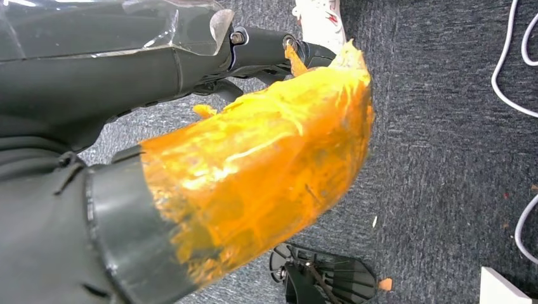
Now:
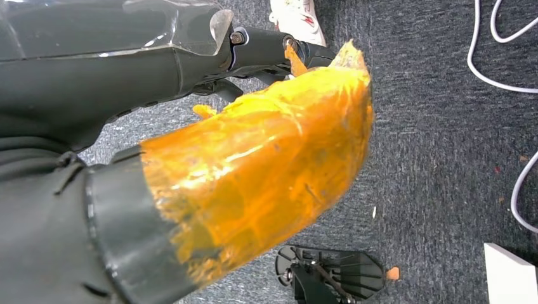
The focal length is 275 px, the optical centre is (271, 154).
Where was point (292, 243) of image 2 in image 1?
[288, 241]
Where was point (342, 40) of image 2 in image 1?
[364, 42]
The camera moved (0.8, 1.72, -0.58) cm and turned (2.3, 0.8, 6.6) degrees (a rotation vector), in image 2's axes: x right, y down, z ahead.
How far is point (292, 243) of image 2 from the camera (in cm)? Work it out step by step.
Same point in image 1: (288, 241)
Lens distortion: small
With the camera's turn undone = (288, 241) rotated by (-2.3, -0.8, -6.6) degrees = (295, 251)
Shift in y = 251 - 243 = 8 px, too small to triangulate
Depth: about 67.3 cm
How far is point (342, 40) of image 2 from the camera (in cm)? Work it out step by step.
Same point in image 1: (364, 42)
Lens distortion: small
With the camera's turn undone = (364, 42) rotated by (-2.3, -0.8, -6.6) degrees = (346, 46)
Shift in y = 46 - 40 = 6 px, too small to triangulate
Depth: about 66.8 cm
